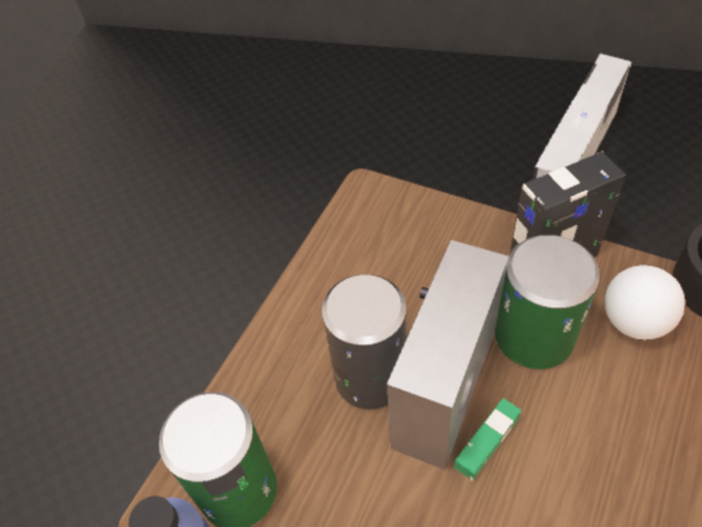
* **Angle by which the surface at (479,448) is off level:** 0°
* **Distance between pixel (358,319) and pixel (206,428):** 138 millimetres
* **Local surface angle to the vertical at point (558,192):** 90°
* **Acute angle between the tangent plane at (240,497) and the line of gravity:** 0°
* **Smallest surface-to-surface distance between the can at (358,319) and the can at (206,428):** 86 millimetres
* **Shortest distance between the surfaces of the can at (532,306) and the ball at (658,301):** 26 millimetres
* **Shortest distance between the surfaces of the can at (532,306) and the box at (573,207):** 18 millimetres
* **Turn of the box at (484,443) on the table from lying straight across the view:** 50°
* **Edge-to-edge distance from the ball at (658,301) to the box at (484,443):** 121 millimetres
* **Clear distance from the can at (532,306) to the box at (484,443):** 43 millimetres
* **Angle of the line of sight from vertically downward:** 37°
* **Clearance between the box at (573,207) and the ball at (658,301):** 46 millimetres
